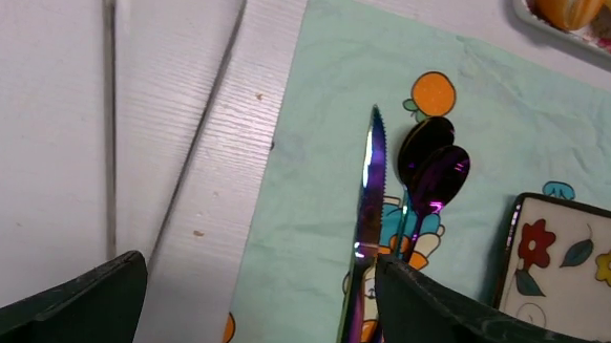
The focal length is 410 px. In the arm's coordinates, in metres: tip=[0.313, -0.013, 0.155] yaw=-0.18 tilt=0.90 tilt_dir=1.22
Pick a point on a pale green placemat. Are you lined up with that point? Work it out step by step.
Pale green placemat: at (534, 127)
Where the gripper would land if it went straight down: (223, 238)
Gap right in the picture ~ 0.246 m
Gap up in the picture ~ 0.088 m
Picture right, in the arm's axes = (cos(yaw), sin(yaw)) = (cos(-0.18), sin(-0.18)) = (0.984, -0.179)
Picture up, in the arm's axes = (-sin(yaw), cos(yaw)) = (0.179, 0.984)
Move = gap right * picture right + gap up * picture up = 0.246 * (0.984, -0.179) + 0.088 * (0.179, 0.984) = (0.258, 0.043) m
New position = tip + move = (0.313, -0.013) + (0.258, 0.043) = (0.571, 0.030) m
Length of the move = sqrt(0.258**2 + 0.043**2) = 0.262 m
Lined up (within 0.02 m)? 0.262 >= 0.02, so no
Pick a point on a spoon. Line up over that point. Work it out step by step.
Spoon: at (439, 179)
Where the gripper would land if it went straight down: (223, 238)
Gap right in the picture ~ 0.150 m
Gap up in the picture ~ 0.043 m
Picture right, in the arm's axes = (cos(yaw), sin(yaw)) = (cos(-0.18), sin(-0.18)) = (0.984, -0.179)
Picture up, in the arm's axes = (-sin(yaw), cos(yaw)) = (0.179, 0.984)
Move = gap right * picture right + gap up * picture up = 0.150 * (0.984, -0.179) + 0.043 * (0.179, 0.984) = (0.155, 0.015) m
New position = tip + move = (0.313, -0.013) + (0.155, 0.015) = (0.468, 0.002) m
Length of the move = sqrt(0.155**2 + 0.015**2) = 0.156 m
Lined up already (within 0.02 m)? 0.156 >= 0.02, so no
